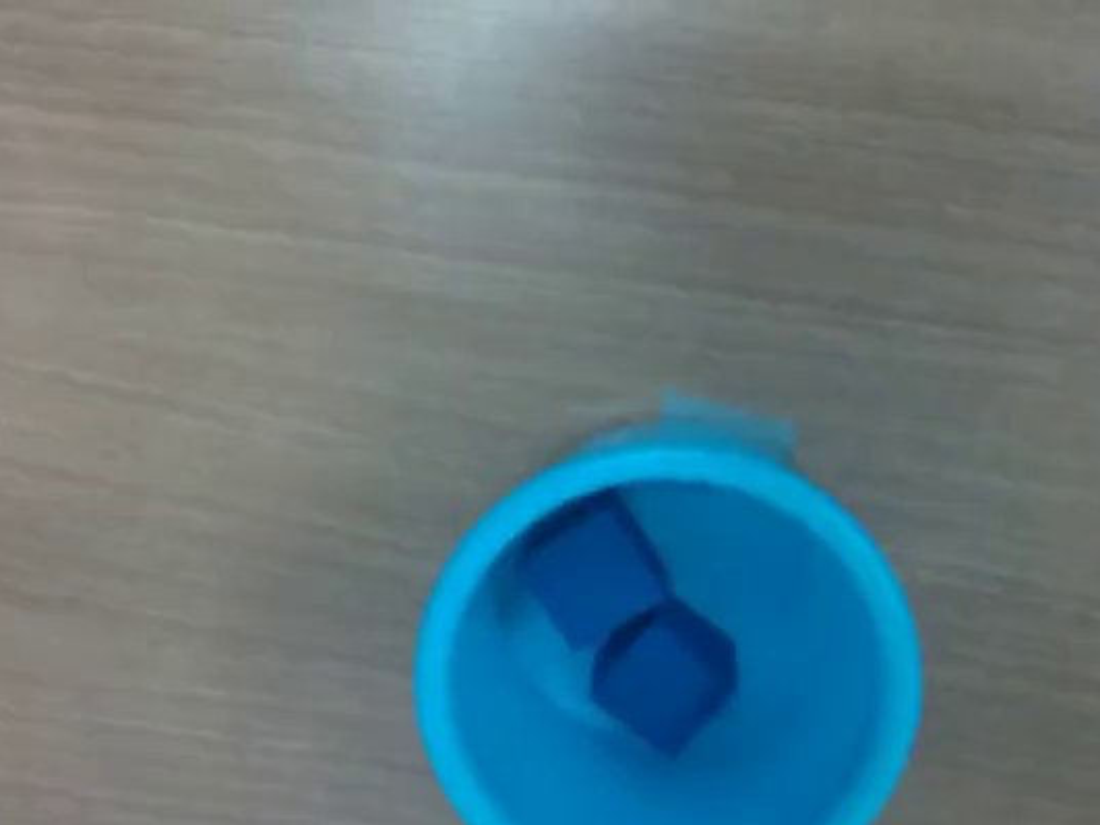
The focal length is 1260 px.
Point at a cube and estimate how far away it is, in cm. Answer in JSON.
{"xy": [666, 673], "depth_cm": 29.3}
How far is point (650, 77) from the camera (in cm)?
28.9
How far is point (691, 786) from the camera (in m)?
0.299
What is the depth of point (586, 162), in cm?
29.5
